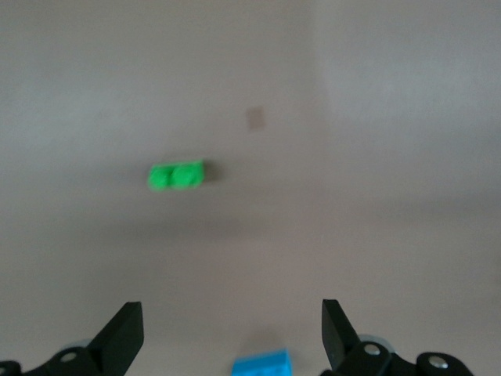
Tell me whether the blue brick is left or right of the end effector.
right

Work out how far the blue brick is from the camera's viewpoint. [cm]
48.0

